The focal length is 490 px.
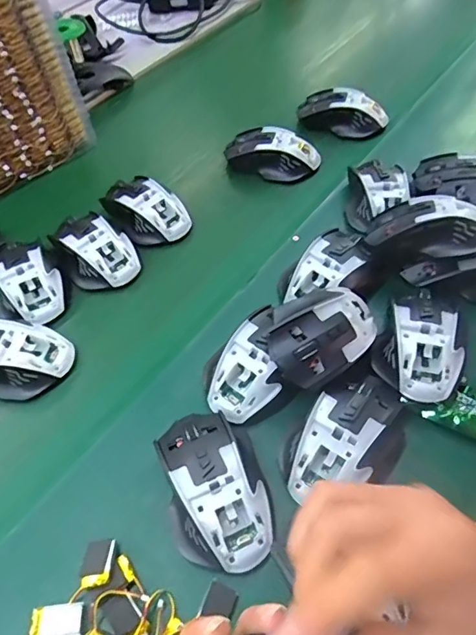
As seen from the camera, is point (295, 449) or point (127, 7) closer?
point (295, 449)

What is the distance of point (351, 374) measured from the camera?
0.41m

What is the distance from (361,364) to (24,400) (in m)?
0.30

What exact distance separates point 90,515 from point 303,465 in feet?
0.56

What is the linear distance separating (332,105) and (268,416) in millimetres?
456

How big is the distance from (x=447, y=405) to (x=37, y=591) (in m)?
0.34

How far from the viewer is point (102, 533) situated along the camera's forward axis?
0.38m

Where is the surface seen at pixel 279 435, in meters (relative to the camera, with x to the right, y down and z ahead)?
(0.033, 0.096, 0.399)

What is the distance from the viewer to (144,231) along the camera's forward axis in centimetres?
55.1

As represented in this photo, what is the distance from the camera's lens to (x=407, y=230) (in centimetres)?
45.1

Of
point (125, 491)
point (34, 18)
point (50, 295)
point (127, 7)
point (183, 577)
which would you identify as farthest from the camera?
point (127, 7)

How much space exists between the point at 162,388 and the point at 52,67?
16.90 inches

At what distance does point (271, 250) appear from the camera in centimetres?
53.4

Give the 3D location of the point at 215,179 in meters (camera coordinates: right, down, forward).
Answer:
(-0.031, -0.187, 0.668)

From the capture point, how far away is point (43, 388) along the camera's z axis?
44.4 centimetres

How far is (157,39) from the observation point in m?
0.86

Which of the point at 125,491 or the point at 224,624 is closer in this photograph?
the point at 224,624

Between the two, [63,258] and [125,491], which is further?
[63,258]

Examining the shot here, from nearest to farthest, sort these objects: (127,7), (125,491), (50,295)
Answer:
(125,491)
(50,295)
(127,7)

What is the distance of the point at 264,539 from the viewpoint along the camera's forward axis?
344mm

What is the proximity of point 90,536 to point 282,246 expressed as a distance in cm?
32.9

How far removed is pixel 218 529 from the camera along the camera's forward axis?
0.34 meters

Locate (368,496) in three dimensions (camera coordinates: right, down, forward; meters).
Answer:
(0.059, 0.081, 0.223)
